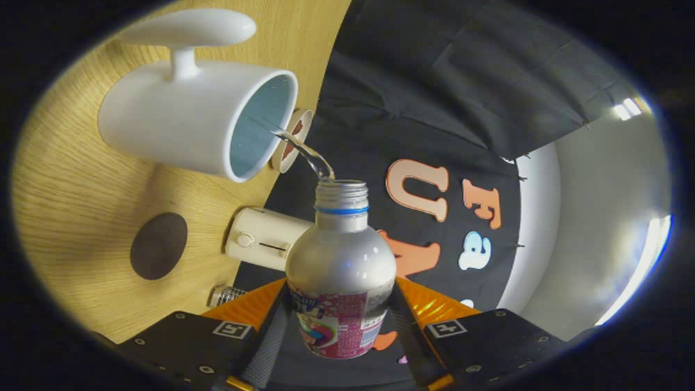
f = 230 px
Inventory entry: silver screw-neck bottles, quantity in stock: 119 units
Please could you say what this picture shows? It shows liquid being poured from a white cup into a bottle held between the jaws of a gripper.
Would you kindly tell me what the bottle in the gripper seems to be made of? It seems to be made of metal.
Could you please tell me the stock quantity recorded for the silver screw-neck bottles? The recorded stock quantity is 119 units.
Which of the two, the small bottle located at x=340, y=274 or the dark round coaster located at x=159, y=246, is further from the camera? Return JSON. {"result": "dark round coaster"}
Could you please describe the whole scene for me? A white cup is tipped over so that clear liquid pours into an open silver bottle held by the gripper. A wooden surface with a dark round piece and a cream-coloured appliance is on the left. Colourful letters stand out against black fabric on the right.
